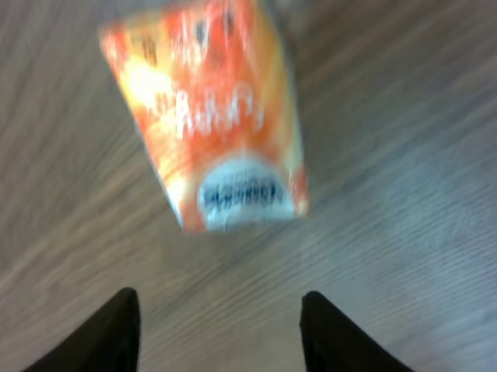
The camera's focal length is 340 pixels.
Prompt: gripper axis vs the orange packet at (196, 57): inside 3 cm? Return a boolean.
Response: false

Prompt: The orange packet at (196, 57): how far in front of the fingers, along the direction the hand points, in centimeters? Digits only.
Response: 3.2

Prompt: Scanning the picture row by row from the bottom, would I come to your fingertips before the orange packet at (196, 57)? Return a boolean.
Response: true

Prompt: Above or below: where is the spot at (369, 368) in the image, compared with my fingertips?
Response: below

